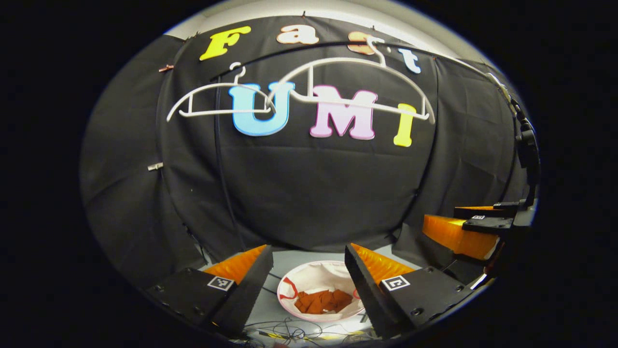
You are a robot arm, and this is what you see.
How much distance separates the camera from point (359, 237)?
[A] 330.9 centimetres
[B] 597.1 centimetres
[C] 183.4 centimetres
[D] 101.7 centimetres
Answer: [D] 101.7 centimetres
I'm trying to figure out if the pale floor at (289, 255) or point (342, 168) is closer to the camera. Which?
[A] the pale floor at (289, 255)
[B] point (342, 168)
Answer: [B] point (342, 168)
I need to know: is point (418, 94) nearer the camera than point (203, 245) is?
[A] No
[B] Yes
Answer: [B] Yes
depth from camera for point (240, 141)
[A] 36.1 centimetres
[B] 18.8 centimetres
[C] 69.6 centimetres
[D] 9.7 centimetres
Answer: [C] 69.6 centimetres
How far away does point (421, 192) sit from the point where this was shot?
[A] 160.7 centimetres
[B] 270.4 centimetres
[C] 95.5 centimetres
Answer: [C] 95.5 centimetres
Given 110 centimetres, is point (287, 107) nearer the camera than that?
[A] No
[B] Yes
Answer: [B] Yes
